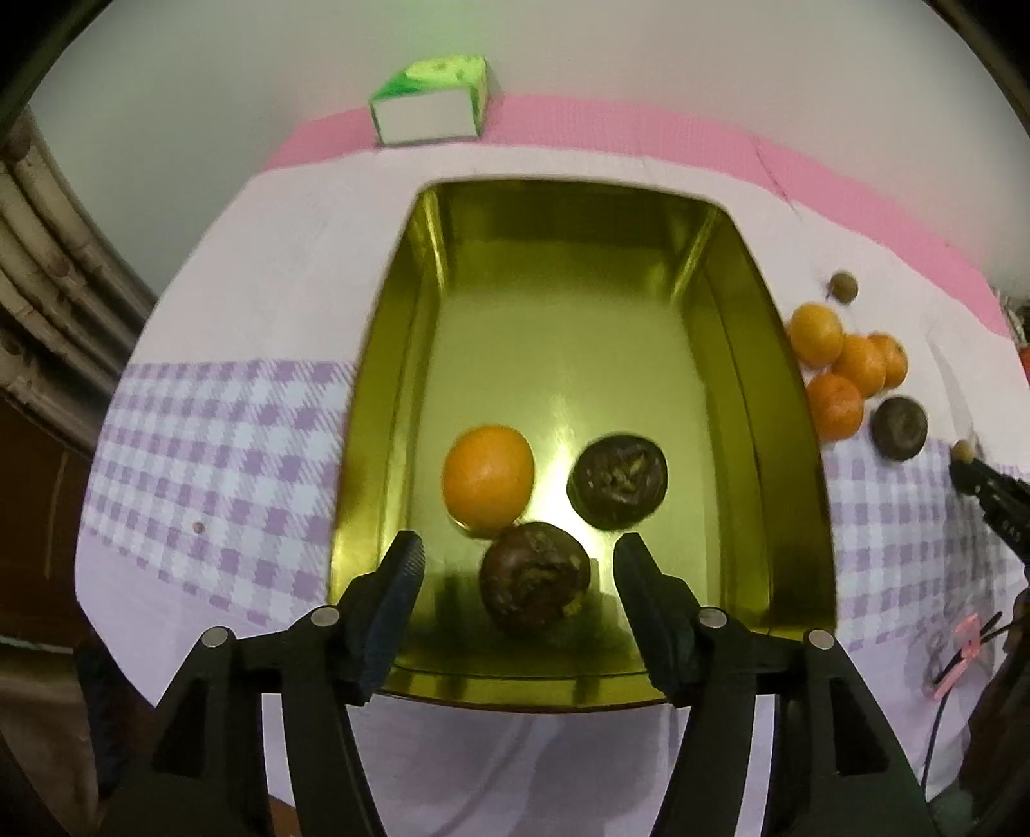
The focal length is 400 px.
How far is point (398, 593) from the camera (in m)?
0.088
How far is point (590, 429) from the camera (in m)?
0.178
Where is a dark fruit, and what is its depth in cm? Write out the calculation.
Pixel: (534, 573)
Opposite edges: (482, 600), (583, 547)
Size in the image = sqrt((583 - 482)^2 + (600 - 547)^2) = 114 px
Actual size ≈ 4.0 cm
Depth = focal length * actual size / size in the image = 400 * 4.0 / 114 = 14.0 cm
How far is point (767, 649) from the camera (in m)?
0.063
